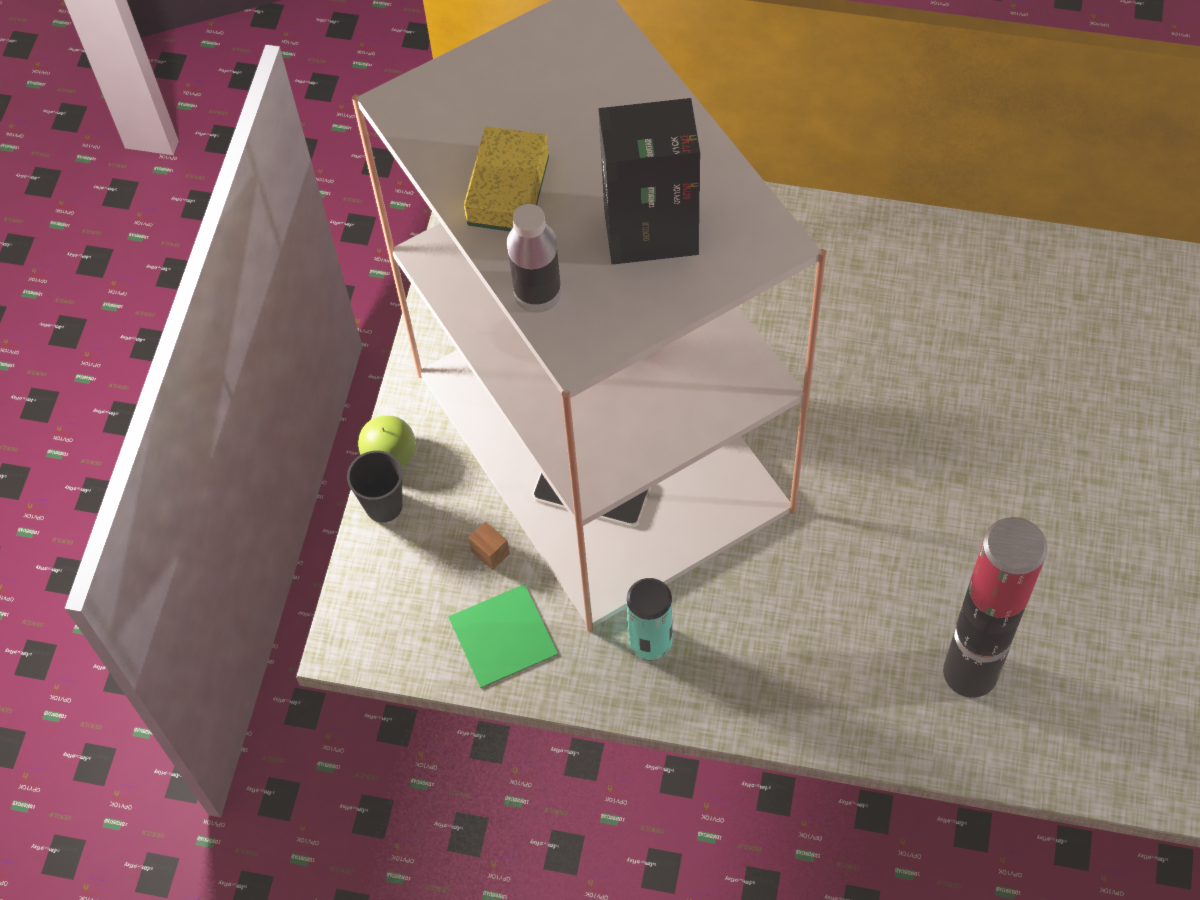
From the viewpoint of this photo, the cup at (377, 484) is 2.49 m away.
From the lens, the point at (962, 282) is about 2.62 m away.
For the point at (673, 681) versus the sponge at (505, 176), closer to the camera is the sponge at (505, 176).
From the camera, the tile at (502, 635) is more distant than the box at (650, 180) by 0.56 m.
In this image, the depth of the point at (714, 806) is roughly 2.98 m.
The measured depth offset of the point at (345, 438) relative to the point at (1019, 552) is 1.28 m.
